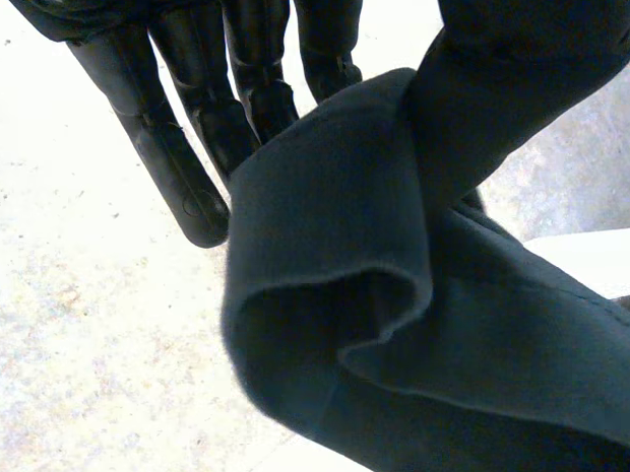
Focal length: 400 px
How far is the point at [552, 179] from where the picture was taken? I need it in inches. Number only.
41.9

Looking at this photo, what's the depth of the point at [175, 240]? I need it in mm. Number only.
669

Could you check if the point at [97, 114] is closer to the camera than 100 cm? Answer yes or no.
Yes.

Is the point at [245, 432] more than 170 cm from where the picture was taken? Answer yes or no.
No.

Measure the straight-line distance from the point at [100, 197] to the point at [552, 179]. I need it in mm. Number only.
1072

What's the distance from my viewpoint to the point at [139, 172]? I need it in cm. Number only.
65.5

